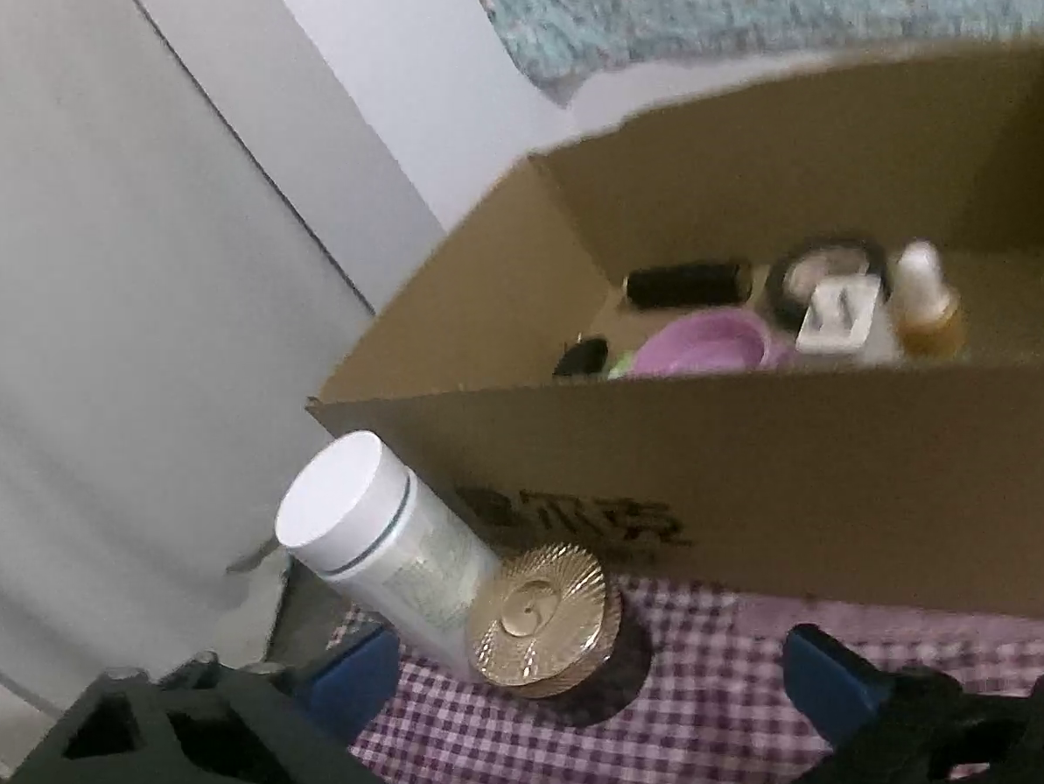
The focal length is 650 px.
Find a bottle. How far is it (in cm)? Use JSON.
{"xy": [359, 517], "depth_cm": 20.5}
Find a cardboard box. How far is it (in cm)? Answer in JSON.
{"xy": [1025, 474], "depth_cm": 12.9}
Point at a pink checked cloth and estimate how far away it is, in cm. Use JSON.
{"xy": [713, 735], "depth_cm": 20.9}
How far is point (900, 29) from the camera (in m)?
0.966
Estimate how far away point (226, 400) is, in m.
1.058
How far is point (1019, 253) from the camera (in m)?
0.272
